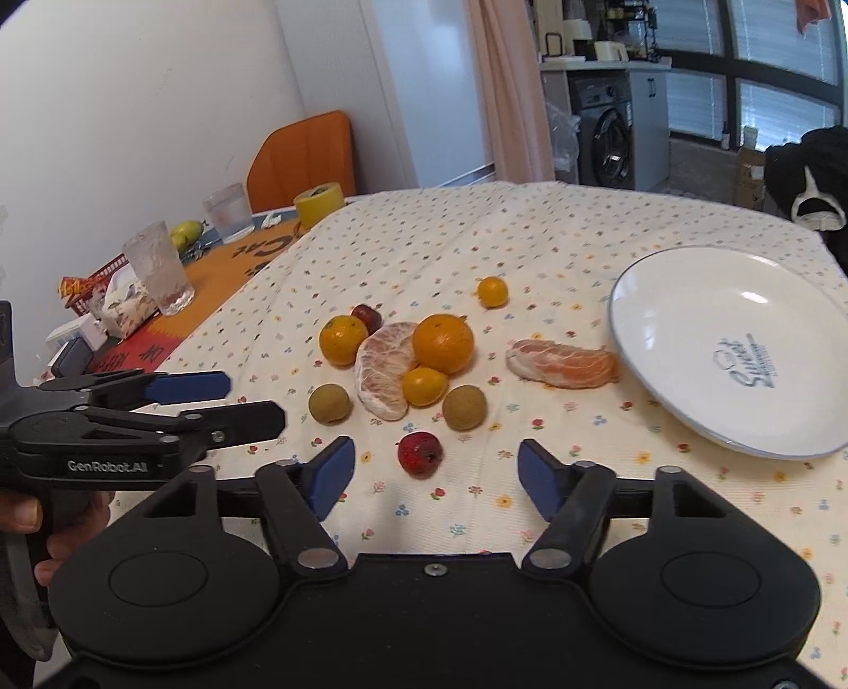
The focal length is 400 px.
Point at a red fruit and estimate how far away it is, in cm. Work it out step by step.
Location: (420, 451)
Edge pixels: (410, 433), (430, 475)
Size in the image = sqrt((430 - 410)^2 + (475 - 433)^2) = 47 px
Physical size ≈ 2.5 cm
Distance from the camera = focal length * physical size / size in the image = 400 * 2.5 / 47 = 21.3 cm
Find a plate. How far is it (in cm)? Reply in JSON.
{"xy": [731, 344], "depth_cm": 22.7}
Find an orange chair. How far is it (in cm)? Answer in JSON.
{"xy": [302, 153], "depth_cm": 111.6}
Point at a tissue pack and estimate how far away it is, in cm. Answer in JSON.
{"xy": [127, 312], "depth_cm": 45.5}
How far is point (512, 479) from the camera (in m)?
0.200
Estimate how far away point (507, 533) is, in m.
0.179
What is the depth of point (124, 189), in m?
0.876
